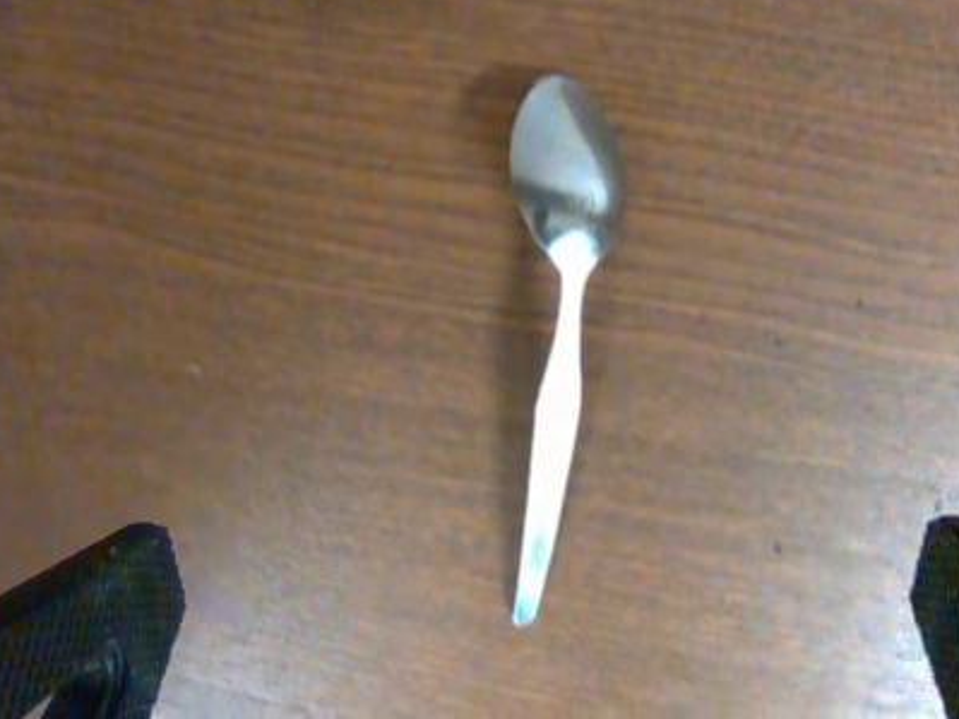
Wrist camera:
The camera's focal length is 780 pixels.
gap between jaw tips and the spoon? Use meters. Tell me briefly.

The spoon sits 0.097 m from the gripper's fingertips.

